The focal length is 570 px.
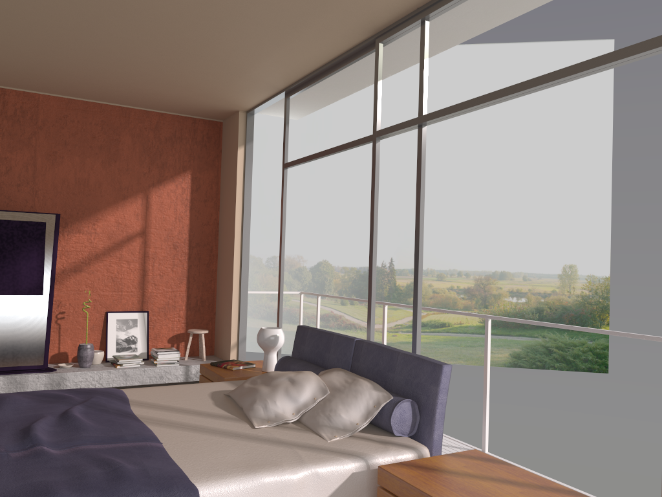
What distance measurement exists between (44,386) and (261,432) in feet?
12.0

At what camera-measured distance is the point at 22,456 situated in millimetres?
2338

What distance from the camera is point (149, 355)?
663cm

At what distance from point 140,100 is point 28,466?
15.9ft

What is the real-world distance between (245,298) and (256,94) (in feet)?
7.43

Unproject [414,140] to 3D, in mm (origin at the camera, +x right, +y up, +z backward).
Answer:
(3373, 4363, -23101)

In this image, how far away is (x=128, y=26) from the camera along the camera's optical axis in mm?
4297

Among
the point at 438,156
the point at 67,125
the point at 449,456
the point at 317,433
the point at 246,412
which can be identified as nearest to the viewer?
the point at 449,456

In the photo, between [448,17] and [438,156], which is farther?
[438,156]

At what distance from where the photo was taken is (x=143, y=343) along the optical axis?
6.53 metres

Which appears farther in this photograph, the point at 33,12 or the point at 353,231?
the point at 353,231

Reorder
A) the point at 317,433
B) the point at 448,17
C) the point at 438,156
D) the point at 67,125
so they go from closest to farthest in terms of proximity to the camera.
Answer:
the point at 317,433
the point at 448,17
the point at 67,125
the point at 438,156

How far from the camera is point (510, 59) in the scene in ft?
74.0

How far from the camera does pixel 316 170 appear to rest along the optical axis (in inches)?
937

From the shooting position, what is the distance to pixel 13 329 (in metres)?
5.56

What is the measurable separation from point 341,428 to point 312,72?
341cm

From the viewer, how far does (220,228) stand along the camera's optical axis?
7.01 metres

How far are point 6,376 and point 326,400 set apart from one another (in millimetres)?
3872

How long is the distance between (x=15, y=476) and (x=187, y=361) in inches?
175

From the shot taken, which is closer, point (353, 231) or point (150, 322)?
point (150, 322)

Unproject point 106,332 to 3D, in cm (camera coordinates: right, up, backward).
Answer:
(-248, -93, -636)

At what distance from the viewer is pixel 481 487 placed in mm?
2256

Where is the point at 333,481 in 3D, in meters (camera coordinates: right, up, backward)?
(0.01, -1.00, -2.47)
